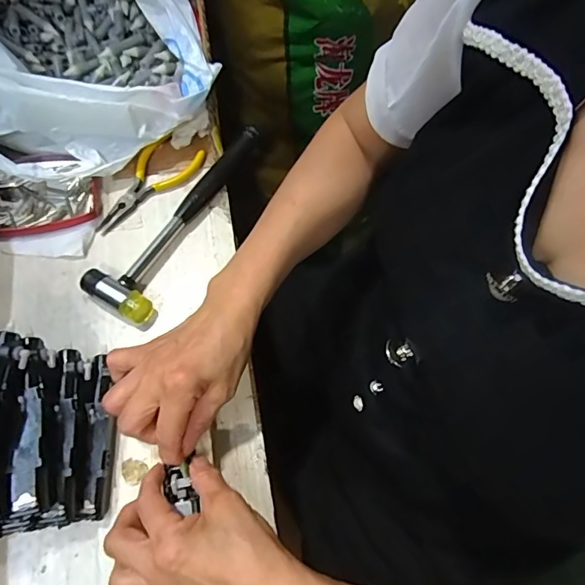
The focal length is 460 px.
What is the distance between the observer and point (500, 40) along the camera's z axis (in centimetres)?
21.2

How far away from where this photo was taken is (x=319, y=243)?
0.391 meters

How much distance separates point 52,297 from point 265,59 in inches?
14.10

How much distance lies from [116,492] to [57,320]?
153mm

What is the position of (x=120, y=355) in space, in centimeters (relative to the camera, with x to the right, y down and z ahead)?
(-12.7, 4.6, 33.8)

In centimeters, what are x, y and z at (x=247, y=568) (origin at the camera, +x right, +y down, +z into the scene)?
(-2.5, 15.5, 25.8)

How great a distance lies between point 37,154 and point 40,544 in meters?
0.348

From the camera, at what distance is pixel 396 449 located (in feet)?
1.308

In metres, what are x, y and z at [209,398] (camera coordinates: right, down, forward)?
(-0.057, 0.072, 0.314)

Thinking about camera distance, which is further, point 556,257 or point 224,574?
point 224,574

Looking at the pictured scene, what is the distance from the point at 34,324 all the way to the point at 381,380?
297 mm

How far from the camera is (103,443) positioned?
0.344 meters

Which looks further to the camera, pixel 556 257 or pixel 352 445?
pixel 352 445

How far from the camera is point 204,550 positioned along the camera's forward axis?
26.0 cm

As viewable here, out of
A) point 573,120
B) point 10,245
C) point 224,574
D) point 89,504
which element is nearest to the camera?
point 573,120

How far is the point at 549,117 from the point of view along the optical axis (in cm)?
20.4

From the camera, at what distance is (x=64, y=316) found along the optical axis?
0.400 metres

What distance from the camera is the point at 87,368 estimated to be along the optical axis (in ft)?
1.165

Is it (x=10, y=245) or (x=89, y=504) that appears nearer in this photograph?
(x=89, y=504)

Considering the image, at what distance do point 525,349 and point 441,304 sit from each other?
5.2 centimetres

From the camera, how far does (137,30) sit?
0.483m

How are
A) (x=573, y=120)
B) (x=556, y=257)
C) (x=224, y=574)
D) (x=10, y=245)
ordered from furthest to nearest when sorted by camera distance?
(x=10, y=245) > (x=224, y=574) > (x=556, y=257) > (x=573, y=120)

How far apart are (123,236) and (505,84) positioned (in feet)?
1.133
